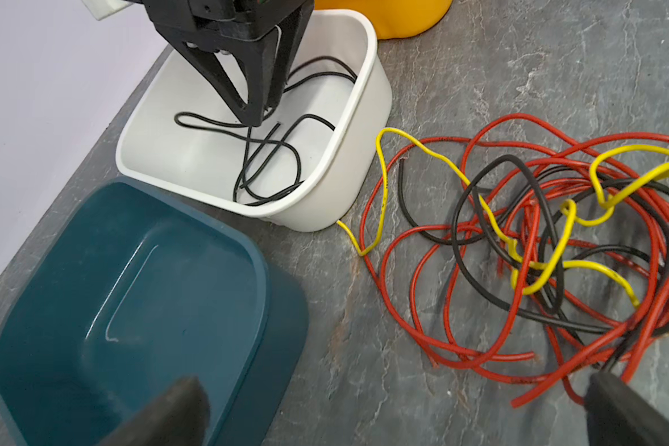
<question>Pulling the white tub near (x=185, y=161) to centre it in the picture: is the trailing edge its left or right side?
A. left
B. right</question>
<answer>A</answer>
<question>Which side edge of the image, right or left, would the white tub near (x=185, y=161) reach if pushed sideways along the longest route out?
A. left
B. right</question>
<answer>B</answer>
